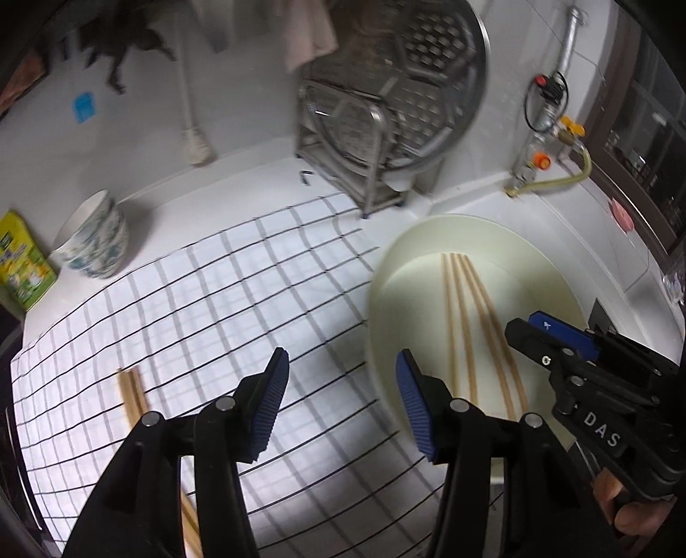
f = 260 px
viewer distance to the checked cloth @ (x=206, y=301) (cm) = 27.6
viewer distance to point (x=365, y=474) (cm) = 19.5
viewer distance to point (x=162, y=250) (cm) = 31.2
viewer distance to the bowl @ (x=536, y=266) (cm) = 27.9
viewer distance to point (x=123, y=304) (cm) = 24.8
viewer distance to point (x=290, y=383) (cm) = 23.9
